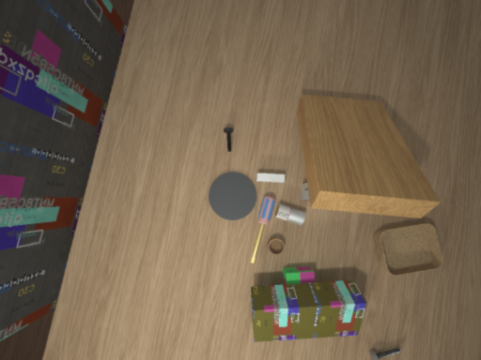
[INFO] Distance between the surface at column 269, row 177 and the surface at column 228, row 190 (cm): 8 cm
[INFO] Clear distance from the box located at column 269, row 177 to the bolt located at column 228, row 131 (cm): 7 cm
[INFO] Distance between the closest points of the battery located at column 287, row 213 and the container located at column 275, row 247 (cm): 4 cm
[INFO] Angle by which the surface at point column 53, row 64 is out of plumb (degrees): 0 degrees
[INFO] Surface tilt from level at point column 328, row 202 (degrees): 55 degrees
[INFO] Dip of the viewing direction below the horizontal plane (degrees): 85 degrees
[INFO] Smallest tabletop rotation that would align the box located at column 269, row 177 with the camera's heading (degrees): 87 degrees
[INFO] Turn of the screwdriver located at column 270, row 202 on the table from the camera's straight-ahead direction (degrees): 15 degrees
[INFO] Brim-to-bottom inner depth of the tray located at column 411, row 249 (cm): 2 cm
